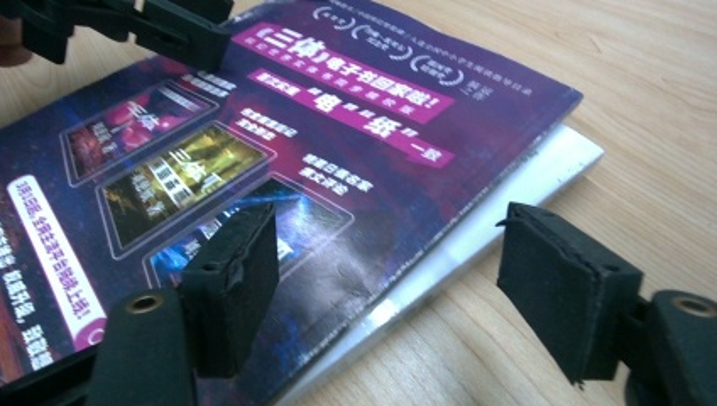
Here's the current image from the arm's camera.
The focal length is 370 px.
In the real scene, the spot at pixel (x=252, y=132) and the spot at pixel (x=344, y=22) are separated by 9.9 cm, point to point.
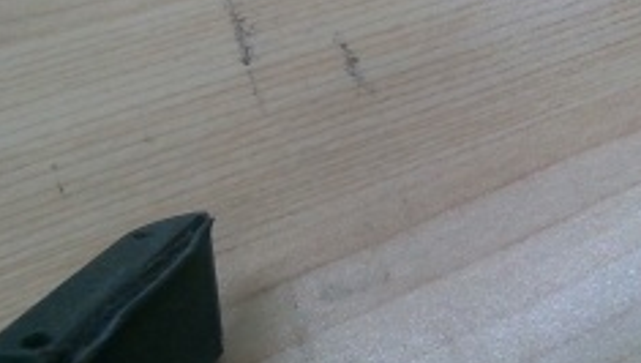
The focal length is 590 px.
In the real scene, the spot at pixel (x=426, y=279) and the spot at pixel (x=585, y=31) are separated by 6.7 cm, point to point.
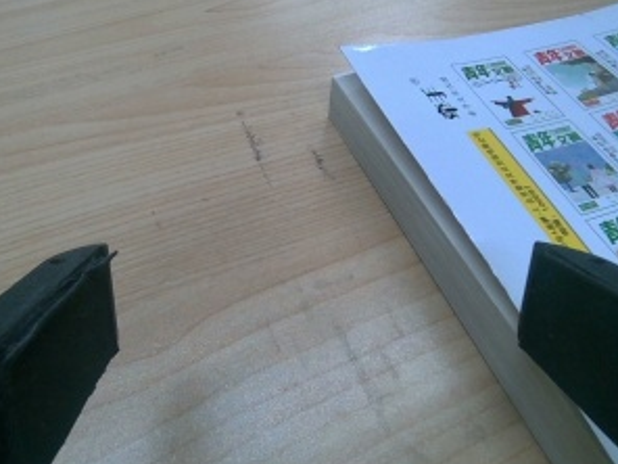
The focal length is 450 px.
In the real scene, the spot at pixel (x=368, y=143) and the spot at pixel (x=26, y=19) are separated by 19.2 cm, point to point.
